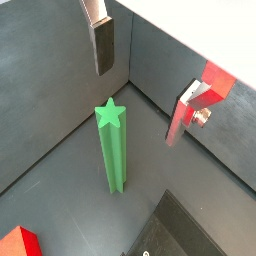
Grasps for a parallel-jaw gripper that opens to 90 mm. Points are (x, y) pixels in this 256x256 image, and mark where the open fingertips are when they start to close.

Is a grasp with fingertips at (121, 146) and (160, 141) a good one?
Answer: No

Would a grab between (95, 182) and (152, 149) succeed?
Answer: No

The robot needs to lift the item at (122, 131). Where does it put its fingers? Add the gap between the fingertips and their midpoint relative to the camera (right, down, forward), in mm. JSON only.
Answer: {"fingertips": [[89, 137], [134, 130]], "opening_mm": 56, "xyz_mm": [-16, 4, 197]}

